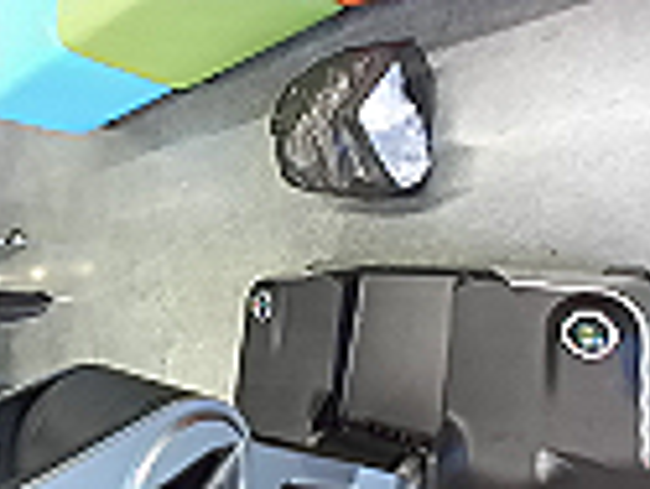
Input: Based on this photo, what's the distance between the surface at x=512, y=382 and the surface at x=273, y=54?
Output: ~1.059 m
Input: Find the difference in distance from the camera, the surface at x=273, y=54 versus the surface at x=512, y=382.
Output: Looks like 0.701 m.
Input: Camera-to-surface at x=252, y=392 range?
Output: The depth is 0.871 m.
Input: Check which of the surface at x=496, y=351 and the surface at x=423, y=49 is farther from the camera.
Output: It's the surface at x=423, y=49.
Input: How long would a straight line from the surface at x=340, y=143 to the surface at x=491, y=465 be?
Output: Close to 0.614 m.
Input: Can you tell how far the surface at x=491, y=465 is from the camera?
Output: Looks like 0.585 m.
